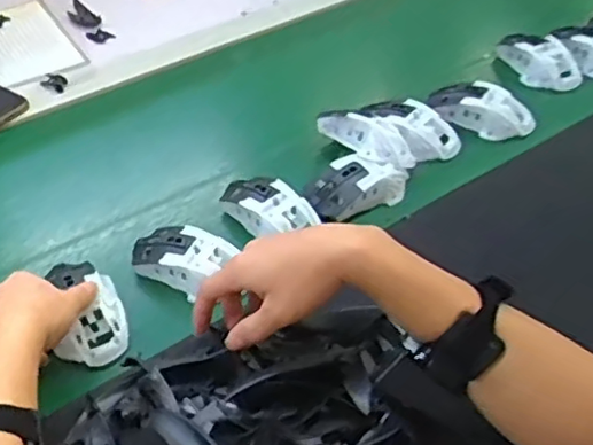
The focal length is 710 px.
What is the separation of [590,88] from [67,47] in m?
0.672

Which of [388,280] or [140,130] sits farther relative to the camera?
[140,130]

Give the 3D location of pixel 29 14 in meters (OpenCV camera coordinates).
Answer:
(-0.385, -0.301, 0.990)

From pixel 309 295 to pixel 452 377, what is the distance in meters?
0.114

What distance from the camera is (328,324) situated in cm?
60.3

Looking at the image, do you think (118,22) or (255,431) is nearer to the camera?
(255,431)

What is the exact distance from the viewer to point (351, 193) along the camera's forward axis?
2.333 feet

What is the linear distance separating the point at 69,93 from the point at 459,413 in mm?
588

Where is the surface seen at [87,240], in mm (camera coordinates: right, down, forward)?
(-207, 18, 689)

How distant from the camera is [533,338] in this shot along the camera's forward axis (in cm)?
49.3

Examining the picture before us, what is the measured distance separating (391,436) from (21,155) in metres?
0.512

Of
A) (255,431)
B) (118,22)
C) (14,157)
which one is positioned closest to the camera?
(255,431)

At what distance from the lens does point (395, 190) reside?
2.408 ft

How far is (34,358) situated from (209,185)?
0.350 meters

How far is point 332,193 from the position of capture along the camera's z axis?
28.08 inches

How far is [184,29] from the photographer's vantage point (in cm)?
102.0

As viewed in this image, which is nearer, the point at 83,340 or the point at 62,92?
the point at 83,340

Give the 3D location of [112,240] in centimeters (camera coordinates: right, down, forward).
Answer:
(-17.8, 1.7, 67.6)

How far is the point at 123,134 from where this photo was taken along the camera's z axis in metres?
0.798

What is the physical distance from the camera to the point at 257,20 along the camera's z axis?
1.021m

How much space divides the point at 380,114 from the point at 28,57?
46.4 cm

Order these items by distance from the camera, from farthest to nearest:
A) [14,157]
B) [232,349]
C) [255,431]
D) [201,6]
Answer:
[201,6]
[14,157]
[232,349]
[255,431]

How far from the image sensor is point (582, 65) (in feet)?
3.071
